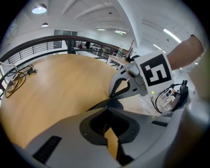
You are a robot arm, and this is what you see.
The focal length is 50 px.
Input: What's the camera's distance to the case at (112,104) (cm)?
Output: About 14.9 centimeters from the camera.
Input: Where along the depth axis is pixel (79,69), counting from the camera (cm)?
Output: That's 29.4 centimeters.
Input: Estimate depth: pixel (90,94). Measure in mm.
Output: About 195 millimeters from the camera.
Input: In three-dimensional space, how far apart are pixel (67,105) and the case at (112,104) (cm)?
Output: roughly 15.1 centimeters
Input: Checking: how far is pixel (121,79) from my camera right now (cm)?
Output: Somewhere near 15.0 centimeters.
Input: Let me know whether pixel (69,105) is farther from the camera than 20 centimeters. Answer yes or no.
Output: no
